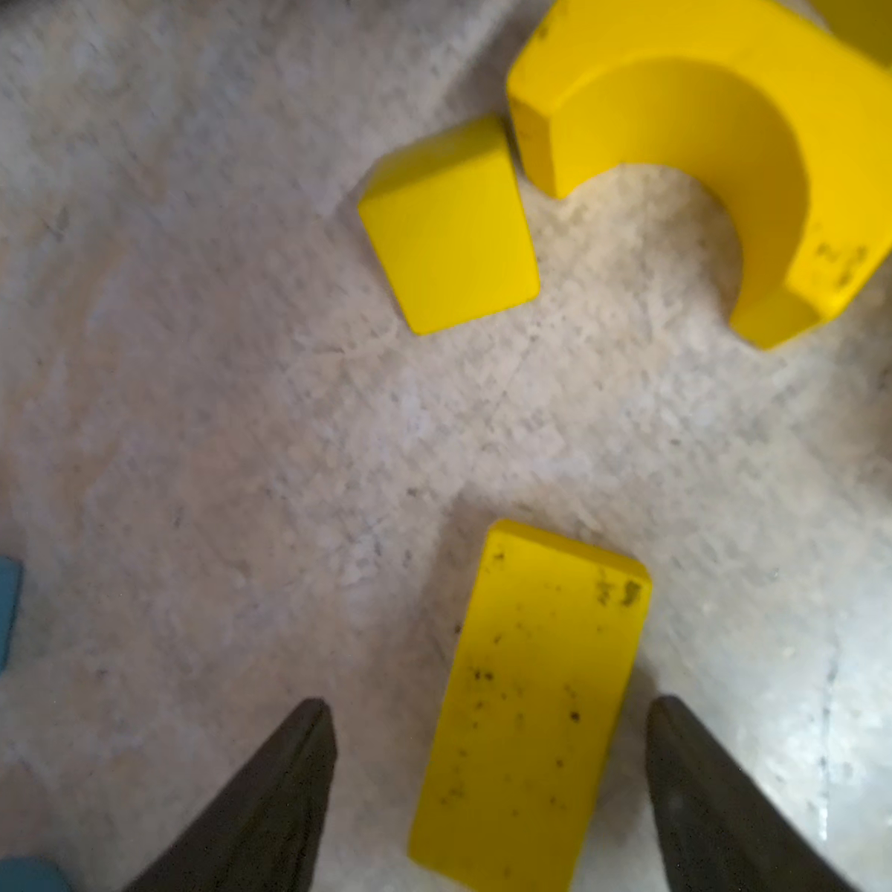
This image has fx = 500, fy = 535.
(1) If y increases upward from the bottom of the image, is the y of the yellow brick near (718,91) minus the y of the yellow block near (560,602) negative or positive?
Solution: positive
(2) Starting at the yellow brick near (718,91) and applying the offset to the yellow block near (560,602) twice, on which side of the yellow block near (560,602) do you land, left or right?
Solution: left
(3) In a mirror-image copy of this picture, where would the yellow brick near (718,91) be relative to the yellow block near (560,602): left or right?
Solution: left
